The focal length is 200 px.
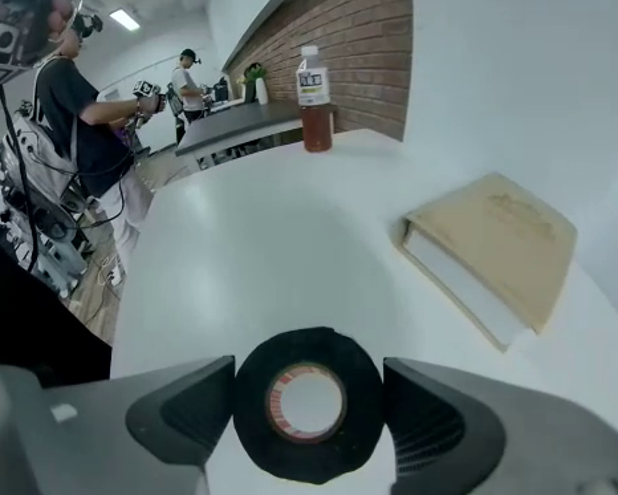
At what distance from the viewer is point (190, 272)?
222 millimetres

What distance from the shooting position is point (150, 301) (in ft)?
0.653

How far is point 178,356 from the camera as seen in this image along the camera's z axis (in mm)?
153

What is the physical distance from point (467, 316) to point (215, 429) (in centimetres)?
20.5

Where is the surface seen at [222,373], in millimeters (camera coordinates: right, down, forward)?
(-38, 53, 72)

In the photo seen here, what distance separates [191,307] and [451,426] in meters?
0.226

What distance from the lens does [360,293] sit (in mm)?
178

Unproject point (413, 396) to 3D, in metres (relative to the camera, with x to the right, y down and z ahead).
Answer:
(0.037, 0.052, 0.055)

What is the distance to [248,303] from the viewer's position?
186mm

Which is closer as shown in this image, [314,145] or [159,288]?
[159,288]

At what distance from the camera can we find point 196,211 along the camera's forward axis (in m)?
0.314

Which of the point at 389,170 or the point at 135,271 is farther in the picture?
the point at 389,170

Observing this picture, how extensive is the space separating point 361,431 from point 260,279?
0.539 feet

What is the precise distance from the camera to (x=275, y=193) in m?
0.315

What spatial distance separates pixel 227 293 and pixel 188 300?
0.047 metres

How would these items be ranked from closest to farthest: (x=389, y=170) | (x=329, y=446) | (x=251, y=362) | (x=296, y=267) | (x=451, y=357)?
(x=329, y=446)
(x=251, y=362)
(x=451, y=357)
(x=296, y=267)
(x=389, y=170)

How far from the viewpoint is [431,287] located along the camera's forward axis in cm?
17.3

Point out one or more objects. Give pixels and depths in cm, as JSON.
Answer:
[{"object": "tape", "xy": [307, 404], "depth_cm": 12.1}]
